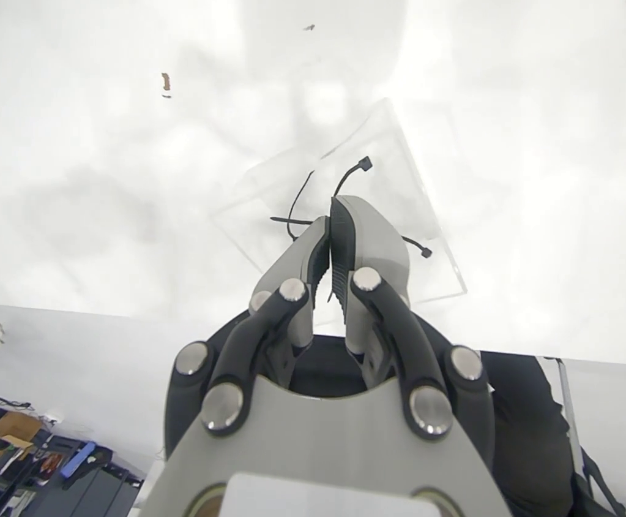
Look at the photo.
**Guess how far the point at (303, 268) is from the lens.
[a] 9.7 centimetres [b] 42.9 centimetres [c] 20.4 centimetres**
[a] 9.7 centimetres

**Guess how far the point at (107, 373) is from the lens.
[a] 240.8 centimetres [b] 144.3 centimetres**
[a] 240.8 centimetres

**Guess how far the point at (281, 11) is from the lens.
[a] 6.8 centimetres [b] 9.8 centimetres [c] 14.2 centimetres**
[b] 9.8 centimetres

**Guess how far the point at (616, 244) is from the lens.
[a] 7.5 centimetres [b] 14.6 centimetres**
[b] 14.6 centimetres

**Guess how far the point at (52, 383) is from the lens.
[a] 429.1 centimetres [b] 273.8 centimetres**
[b] 273.8 centimetres

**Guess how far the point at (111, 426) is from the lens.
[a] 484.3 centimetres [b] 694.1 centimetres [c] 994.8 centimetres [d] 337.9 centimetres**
[d] 337.9 centimetres

